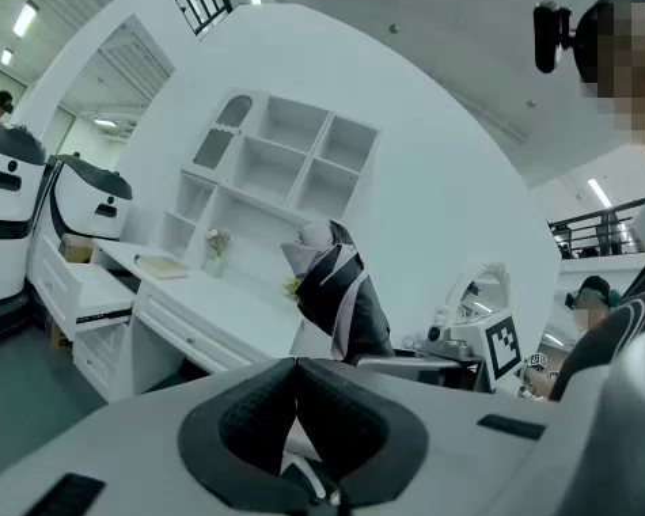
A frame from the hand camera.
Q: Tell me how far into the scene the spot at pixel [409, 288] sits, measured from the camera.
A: 1.287 metres
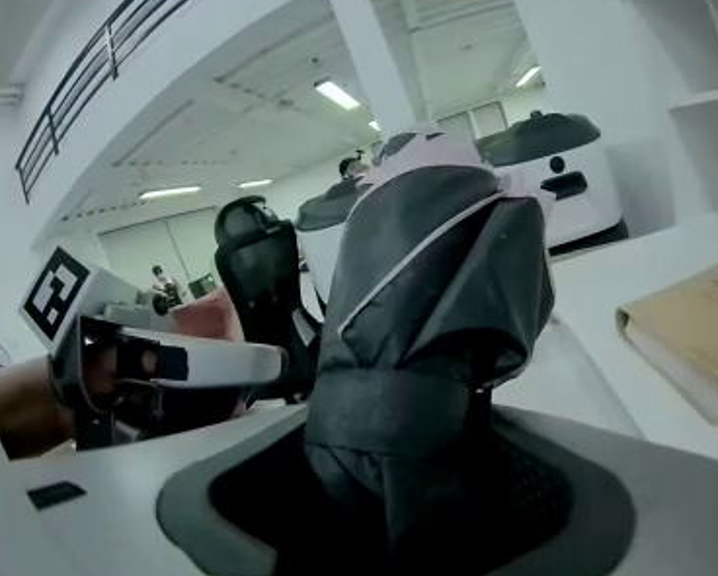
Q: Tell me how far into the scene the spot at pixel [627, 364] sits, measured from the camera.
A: 0.245 metres
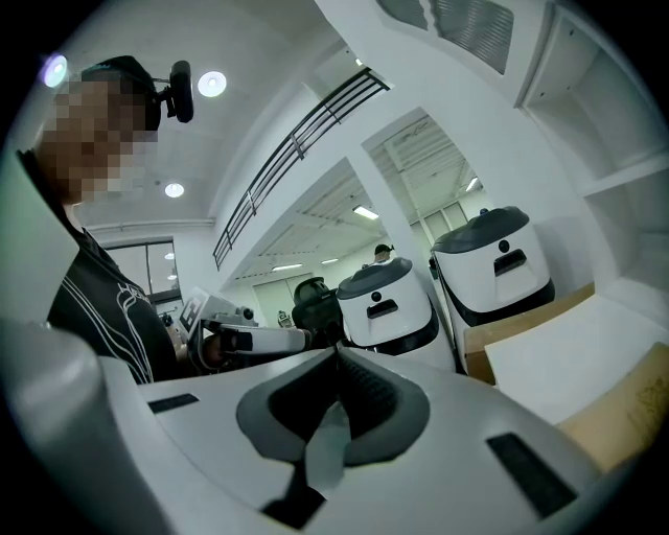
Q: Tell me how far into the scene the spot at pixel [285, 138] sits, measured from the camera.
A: 2.303 metres
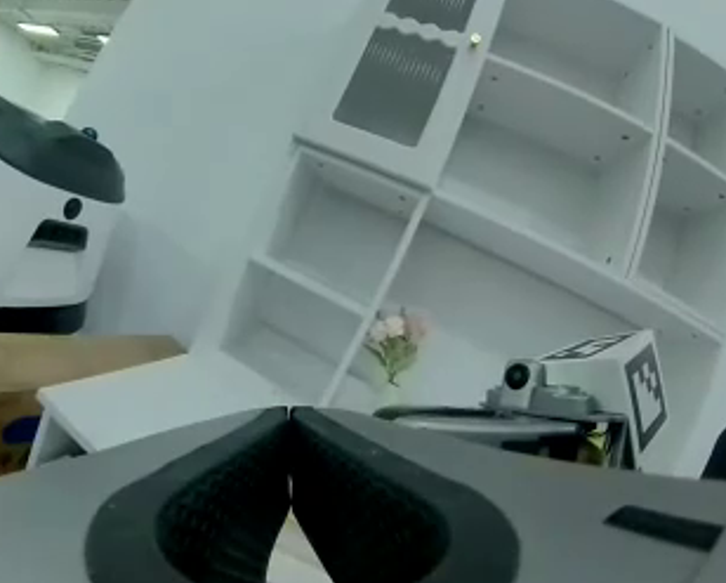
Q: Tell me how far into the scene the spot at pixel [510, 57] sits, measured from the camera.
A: 0.905 metres
